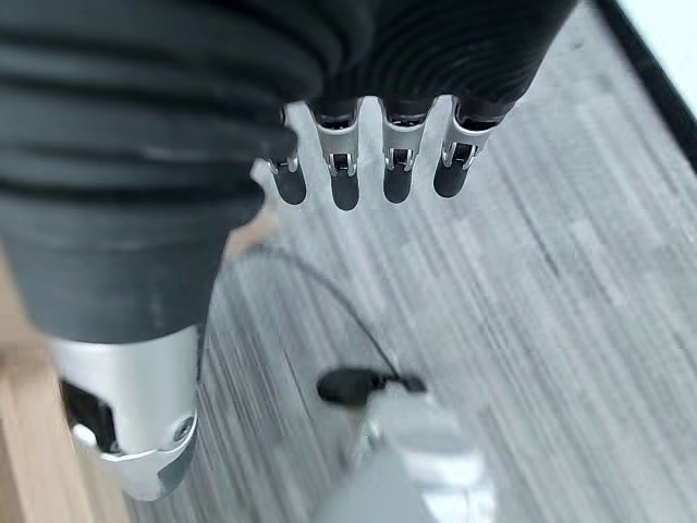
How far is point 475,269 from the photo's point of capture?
627 millimetres

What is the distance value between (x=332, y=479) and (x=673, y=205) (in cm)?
78.6

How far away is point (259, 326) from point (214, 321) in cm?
8.8

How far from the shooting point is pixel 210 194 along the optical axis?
0.218ft

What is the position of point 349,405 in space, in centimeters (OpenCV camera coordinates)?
(3.0, 22.4, 59.1)

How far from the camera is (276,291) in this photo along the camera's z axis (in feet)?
2.126

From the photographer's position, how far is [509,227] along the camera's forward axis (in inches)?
25.14

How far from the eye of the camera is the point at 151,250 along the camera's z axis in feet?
0.245

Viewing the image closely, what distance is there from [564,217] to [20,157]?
757 mm

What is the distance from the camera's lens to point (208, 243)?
8.1 centimetres

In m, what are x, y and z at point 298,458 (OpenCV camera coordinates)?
(-0.055, 0.307, 0.578)

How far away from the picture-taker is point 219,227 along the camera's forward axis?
77 millimetres

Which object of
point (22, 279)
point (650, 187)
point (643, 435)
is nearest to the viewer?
point (22, 279)

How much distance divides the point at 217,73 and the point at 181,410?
11.4cm

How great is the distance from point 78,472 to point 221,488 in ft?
0.725

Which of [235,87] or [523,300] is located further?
[523,300]

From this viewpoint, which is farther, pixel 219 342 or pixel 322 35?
pixel 219 342

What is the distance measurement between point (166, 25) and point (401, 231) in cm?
62.8

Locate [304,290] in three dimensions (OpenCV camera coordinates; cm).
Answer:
(-5.2, 2.5, 64.4)

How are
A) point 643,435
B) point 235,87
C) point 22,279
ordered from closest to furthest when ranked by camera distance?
point 235,87 → point 22,279 → point 643,435

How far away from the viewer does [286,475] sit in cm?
57.2

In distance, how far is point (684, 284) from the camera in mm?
588

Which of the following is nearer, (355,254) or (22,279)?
(22,279)
